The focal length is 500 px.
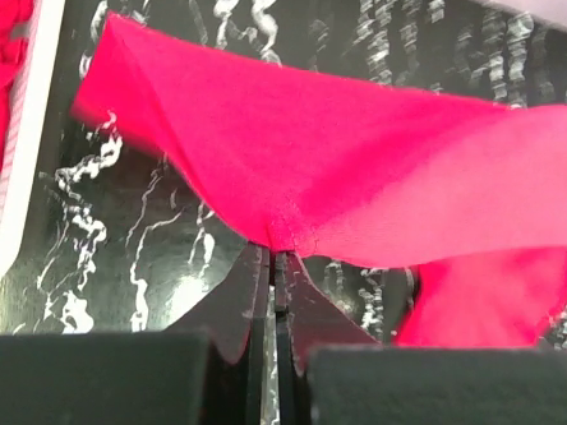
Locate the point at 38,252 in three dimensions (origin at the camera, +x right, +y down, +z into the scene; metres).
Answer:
(-0.208, 0.033, 0.422)

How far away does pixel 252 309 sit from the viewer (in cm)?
9.2

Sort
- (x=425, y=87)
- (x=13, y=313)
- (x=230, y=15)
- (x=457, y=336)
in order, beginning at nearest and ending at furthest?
(x=13, y=313) < (x=230, y=15) < (x=457, y=336) < (x=425, y=87)

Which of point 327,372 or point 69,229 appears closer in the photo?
point 327,372

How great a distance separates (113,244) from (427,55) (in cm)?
40.7

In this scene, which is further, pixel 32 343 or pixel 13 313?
pixel 13 313

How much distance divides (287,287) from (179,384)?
2.83 inches

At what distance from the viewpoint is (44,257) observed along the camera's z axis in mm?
423

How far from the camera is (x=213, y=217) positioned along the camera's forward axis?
48.0 centimetres

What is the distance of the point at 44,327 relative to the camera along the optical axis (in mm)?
423

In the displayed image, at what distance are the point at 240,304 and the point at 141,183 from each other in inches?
15.08

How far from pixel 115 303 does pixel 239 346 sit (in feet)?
1.325

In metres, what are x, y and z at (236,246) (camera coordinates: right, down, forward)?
(-0.045, 0.033, 0.487)

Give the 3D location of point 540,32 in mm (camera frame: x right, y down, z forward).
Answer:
(341, -239, 646)

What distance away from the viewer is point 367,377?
33 mm

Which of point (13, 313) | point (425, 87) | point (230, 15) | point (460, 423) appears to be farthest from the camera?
point (425, 87)

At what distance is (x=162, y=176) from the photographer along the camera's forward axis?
461 mm

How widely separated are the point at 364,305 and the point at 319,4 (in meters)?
0.327

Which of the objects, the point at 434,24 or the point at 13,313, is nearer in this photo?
the point at 13,313

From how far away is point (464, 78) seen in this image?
59.6cm

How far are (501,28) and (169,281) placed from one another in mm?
510

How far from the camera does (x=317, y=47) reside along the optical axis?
524 millimetres

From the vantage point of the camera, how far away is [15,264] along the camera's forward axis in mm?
415
